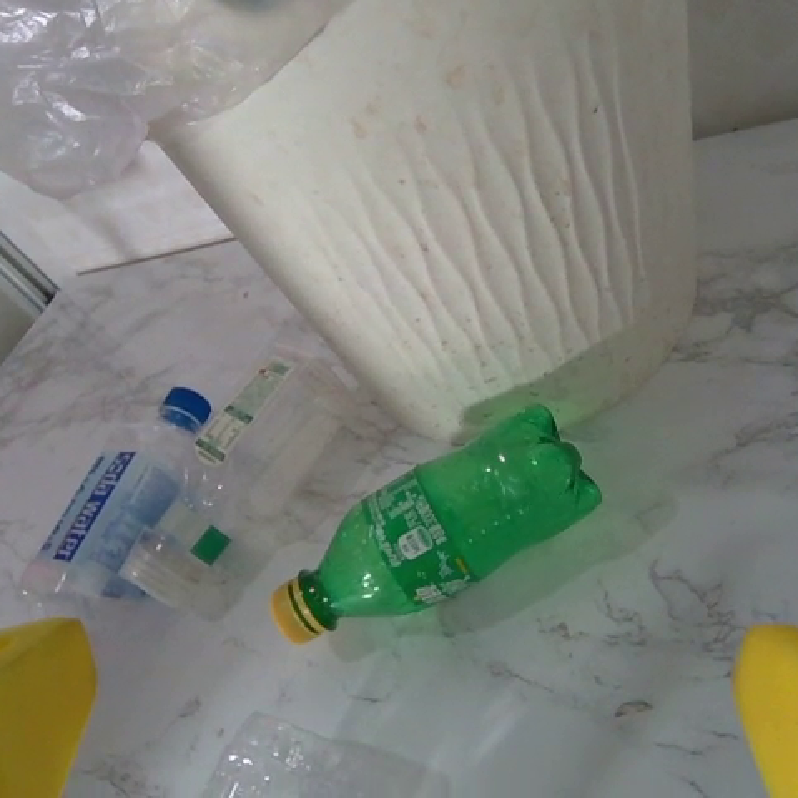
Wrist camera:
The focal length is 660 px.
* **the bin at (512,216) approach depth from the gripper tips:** 7.3 in
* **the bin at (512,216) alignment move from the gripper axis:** right: 1.4 in, up: 1.3 in
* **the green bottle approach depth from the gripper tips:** 6.4 in
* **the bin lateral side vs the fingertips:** right
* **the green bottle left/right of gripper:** right
